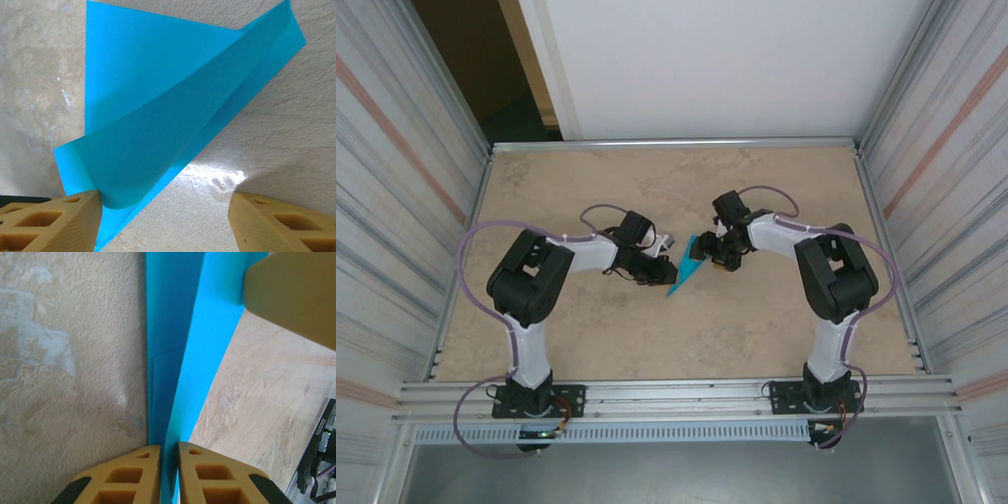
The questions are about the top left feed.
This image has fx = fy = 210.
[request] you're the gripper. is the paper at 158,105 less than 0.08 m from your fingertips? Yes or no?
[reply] Yes.
